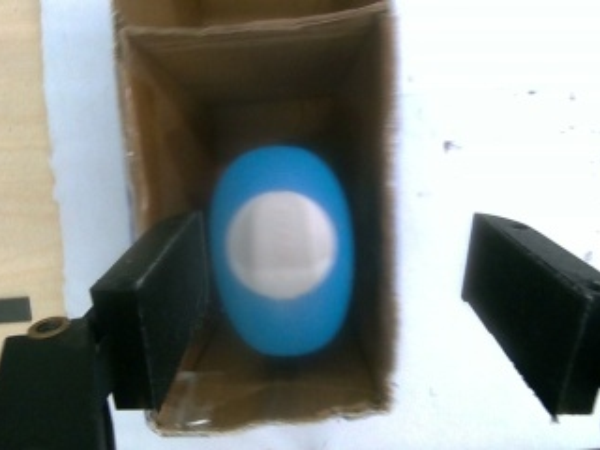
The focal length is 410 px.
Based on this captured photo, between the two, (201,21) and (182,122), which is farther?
(201,21)

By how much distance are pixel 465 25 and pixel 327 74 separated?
15.1 cm

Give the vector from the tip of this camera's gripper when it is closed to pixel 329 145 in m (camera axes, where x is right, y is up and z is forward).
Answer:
(0.013, 0.068, 0.195)

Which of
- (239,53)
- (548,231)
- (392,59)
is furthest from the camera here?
(548,231)

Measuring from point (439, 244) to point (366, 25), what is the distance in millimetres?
208

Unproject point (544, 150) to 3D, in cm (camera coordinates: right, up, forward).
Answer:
(18.9, 5.7, 31.5)

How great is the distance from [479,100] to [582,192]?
0.360 feet

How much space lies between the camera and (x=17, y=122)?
1.038ft

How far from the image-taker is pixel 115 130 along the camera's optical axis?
31.1 cm

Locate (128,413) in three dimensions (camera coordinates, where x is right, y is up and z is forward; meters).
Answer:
(-0.138, -0.152, 0.324)

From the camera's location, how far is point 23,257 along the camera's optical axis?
32.8cm

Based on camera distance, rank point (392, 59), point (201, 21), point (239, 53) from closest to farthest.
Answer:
1. point (392, 59)
2. point (239, 53)
3. point (201, 21)

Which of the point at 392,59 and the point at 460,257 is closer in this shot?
the point at 392,59

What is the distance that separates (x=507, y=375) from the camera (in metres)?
0.330

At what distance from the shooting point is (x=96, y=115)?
0.310 meters

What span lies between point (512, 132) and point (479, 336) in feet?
0.534

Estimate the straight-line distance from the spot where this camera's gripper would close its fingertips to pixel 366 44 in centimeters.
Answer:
10.3

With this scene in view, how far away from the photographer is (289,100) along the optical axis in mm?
300

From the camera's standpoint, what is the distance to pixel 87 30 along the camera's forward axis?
0.305 meters

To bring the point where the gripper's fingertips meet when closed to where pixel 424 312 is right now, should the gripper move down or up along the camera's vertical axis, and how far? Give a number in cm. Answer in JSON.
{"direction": "down", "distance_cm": 6.2}

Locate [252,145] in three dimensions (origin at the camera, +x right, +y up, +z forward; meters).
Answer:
(-0.036, 0.060, 0.308)

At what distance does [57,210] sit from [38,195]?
1.9 centimetres

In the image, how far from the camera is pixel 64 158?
12.33 inches

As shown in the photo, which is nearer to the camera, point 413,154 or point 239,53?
point 239,53

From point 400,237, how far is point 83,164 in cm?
25.3

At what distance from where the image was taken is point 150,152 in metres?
0.161

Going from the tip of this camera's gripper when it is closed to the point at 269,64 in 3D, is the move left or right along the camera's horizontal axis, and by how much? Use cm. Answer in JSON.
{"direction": "left", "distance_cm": 2.4}
